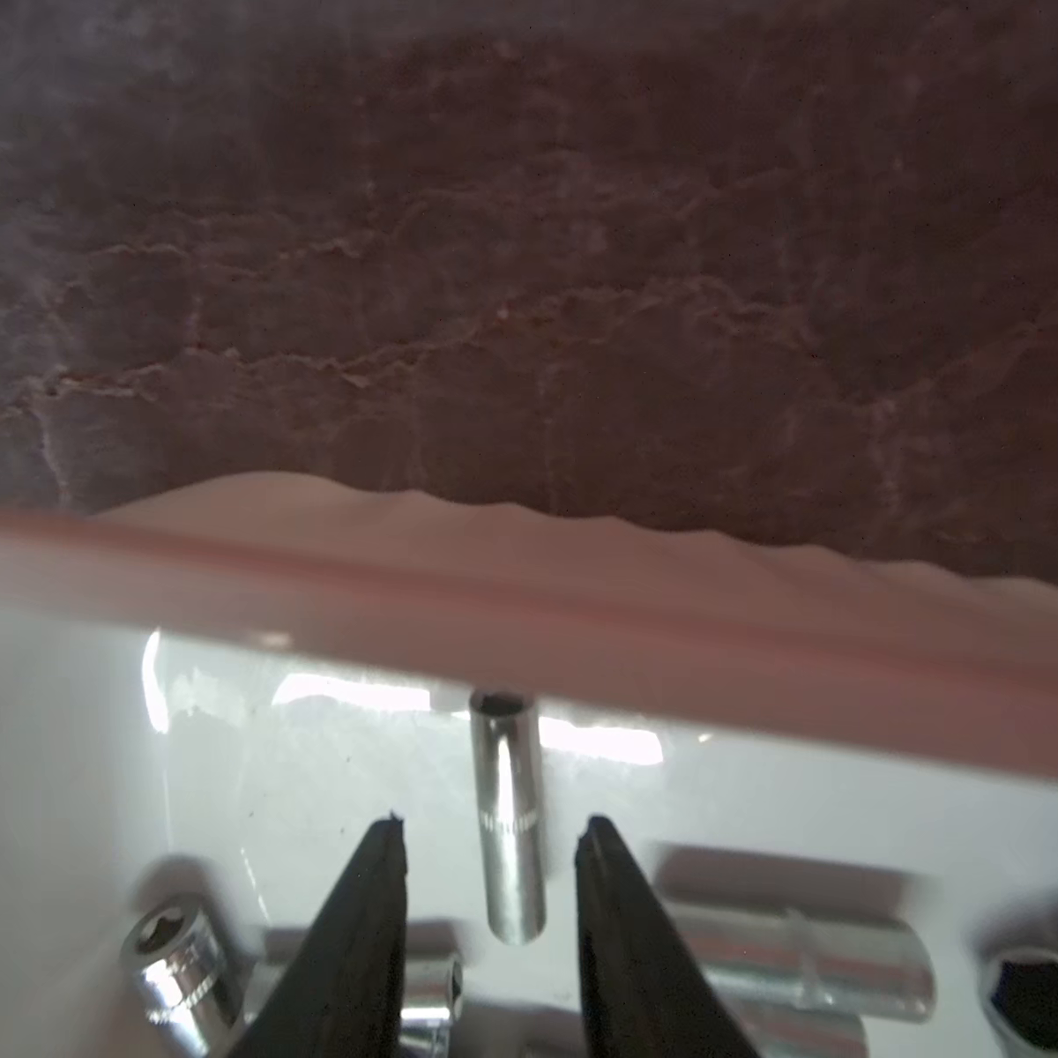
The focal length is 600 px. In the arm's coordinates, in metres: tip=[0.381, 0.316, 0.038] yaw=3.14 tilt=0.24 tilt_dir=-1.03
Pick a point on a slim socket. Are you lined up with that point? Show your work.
Slim socket: at (509, 825)
Going straight down, the gripper lands at: (495, 799)
Offset right in the picture ≈ 0.003 m
Offset up in the picture ≈ -0.005 m
Picture right, in the arm's axes = (cos(yaw), sin(yaw)) = (cos(3.14), sin(3.14)) = (-1.000, 0.002)
Picture up, in the arm's axes = (-sin(yaw), cos(yaw)) = (-0.002, -1.000)
Move = offset right · picture right + offset up · picture up = 0.003 · (-1.000, 0.002) + (-0.005) · (-0.002, -1.000) = (-0.003, 0.005) m
New position = tip + move = (0.381, 0.316) + (-0.003, 0.005) = (0.378, 0.321) m
Distance to move = √((-0.003)² + 0.005²) = 0.006 m
Lined up (within 0.02 m)? 0.006 < 0.02, so yes
